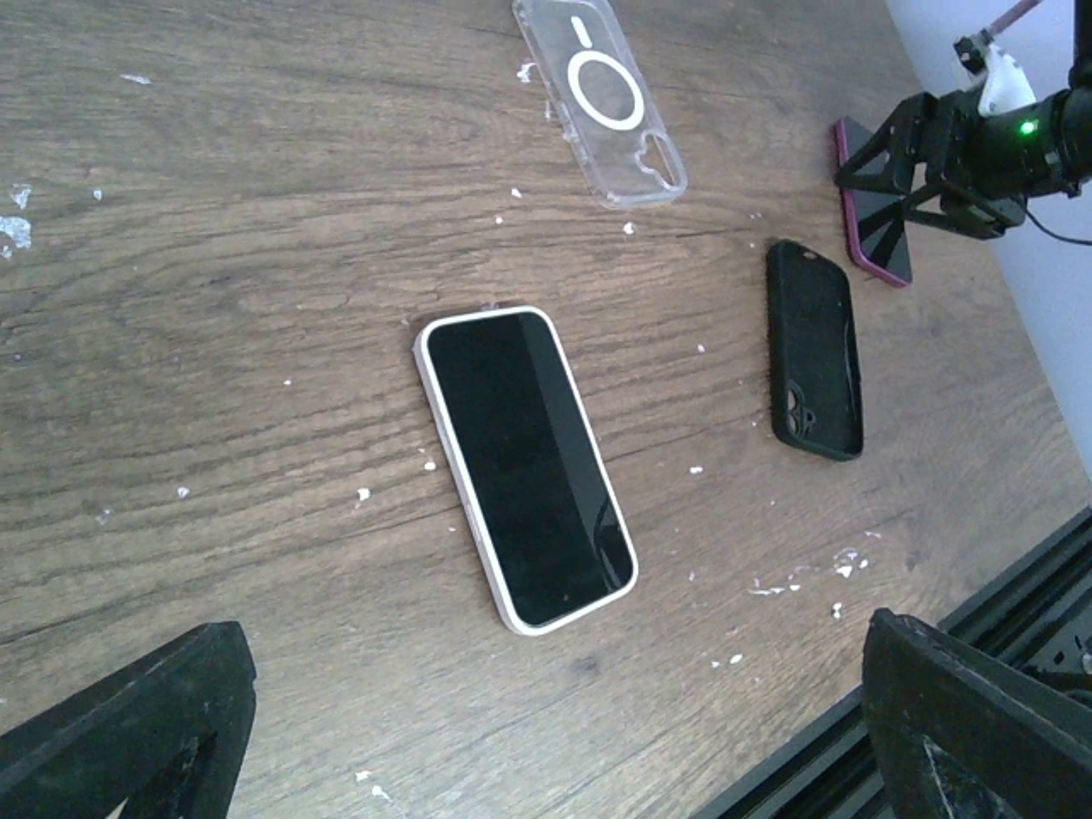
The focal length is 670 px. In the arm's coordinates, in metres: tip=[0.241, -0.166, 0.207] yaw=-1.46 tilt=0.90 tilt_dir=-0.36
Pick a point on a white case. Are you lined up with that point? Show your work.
White case: pixel (480, 529)
Going straight down, the gripper lands at: (307, 653)
Gap right in the image ≈ 0.066 m
Gap up in the image ≈ 0.051 m
Image right, in the arm's axes = (cos(yaw), sin(yaw)) = (cos(-1.46), sin(-1.46)) = (0.111, -0.994)
Image up, in the arm's axes = (-sin(yaw), cos(yaw)) = (0.994, 0.111)
Move = gap right × image right + gap up × image up = 0.066 × (0.111, -0.994) + 0.051 × (0.994, 0.111) = (0.058, -0.060) m
Goal = tip + move = (0.241, -0.166) + (0.058, -0.060) = (0.299, -0.226) m
Distance to move = √(0.058² + (-0.060)²) = 0.083 m
Lined up (within 0.02 m)? 0.083 ≥ 0.02, so no
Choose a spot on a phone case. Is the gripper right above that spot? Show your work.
Phone case: pixel (816, 417)
Going straight down, the gripper lands at: (307, 653)
Gap right in the image ≈ 0.306 m
Gap up in the image ≈ 0.145 m
Image right, in the arm's axes = (cos(yaw), sin(yaw)) = (cos(-1.46), sin(-1.46)) = (0.111, -0.994)
Image up, in the arm's axes = (-sin(yaw), cos(yaw)) = (0.994, 0.111)
Move = gap right × image right + gap up × image up = 0.306 × (0.111, -0.994) + 0.145 × (0.994, 0.111) = (0.178, -0.288) m
Goal = tip + move = (0.241, -0.166) + (0.178, -0.288) = (0.419, -0.454) m
Distance to move = √(0.178² + (-0.288)²) = 0.339 m
Lined up (within 0.02 m)? 0.339 ≥ 0.02, so no
